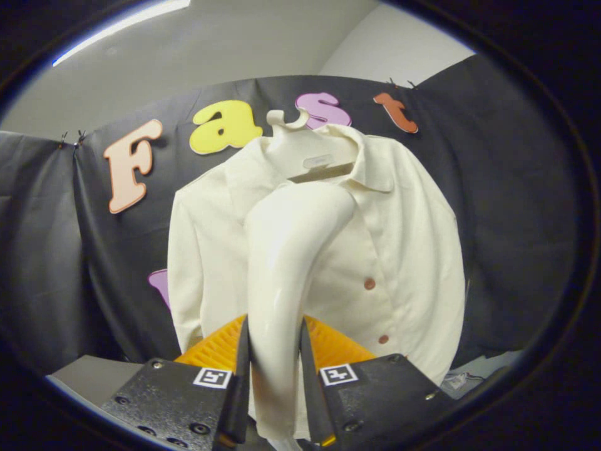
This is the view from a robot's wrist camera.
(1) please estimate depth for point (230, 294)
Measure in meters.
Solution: 0.200
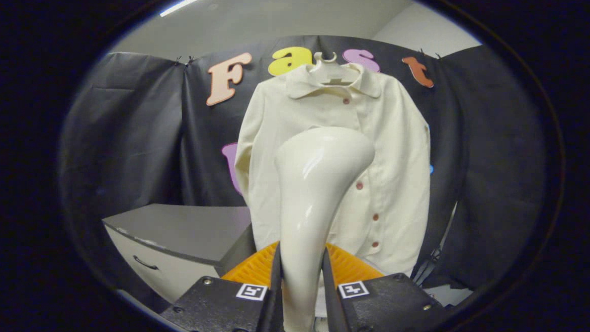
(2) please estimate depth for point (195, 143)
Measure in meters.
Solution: 0.641
